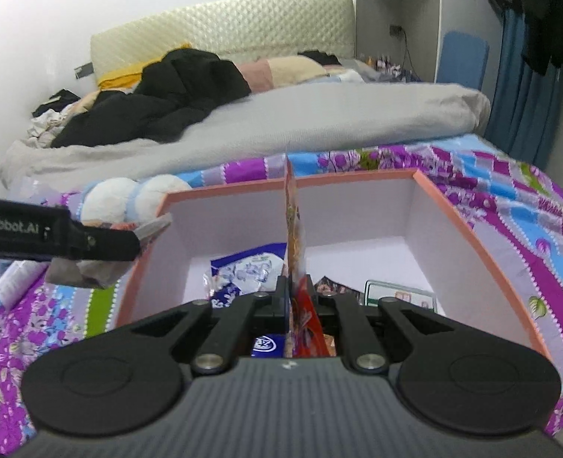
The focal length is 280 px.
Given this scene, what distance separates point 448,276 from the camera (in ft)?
0.923

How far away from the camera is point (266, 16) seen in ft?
4.491

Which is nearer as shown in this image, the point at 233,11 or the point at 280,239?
the point at 280,239

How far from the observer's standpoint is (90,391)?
0.040 m

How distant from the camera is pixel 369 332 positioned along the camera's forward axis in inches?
2.75

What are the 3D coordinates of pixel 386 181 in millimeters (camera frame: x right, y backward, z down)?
(137, -339, -62)

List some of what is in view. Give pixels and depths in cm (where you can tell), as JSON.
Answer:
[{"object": "green-edged packet", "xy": [402, 296]}, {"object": "box", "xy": [451, 258], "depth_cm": 27.3}, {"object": "grey packet", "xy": [82, 274], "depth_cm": 15.5}]

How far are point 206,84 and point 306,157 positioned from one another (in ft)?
1.555

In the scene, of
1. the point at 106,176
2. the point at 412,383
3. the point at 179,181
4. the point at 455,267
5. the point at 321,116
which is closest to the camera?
the point at 412,383

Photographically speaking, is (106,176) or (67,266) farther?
(106,176)

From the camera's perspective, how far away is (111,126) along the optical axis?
60.7cm

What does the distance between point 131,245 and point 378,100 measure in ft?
2.511

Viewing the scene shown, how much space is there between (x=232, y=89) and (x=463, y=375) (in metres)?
0.880

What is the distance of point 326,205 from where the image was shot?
1.175ft

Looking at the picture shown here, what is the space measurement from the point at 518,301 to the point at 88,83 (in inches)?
91.46

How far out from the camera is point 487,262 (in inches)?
8.26

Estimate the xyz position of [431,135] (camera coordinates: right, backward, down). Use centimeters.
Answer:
(41.4, -65.2, -25.6)

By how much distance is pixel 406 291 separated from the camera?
1.046 feet
